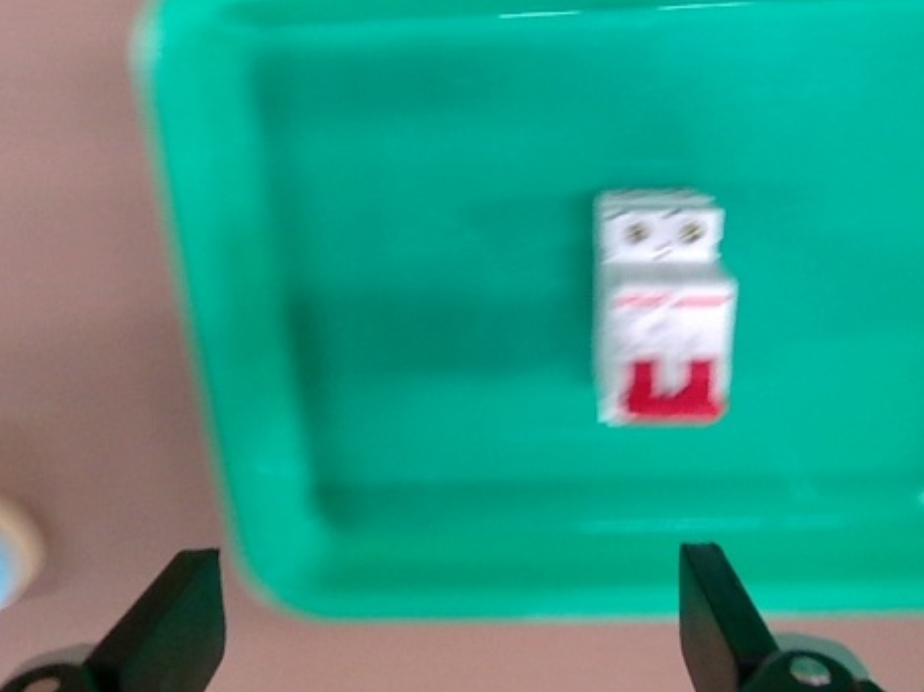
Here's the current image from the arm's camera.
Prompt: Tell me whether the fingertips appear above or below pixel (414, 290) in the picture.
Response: below

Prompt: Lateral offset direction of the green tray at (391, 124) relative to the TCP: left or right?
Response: left

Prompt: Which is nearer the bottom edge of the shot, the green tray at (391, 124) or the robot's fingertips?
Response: the robot's fingertips

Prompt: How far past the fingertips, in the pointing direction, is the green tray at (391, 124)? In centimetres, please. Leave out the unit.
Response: 13.7

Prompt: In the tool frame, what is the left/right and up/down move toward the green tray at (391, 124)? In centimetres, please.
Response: left 2.9 / up 10.0

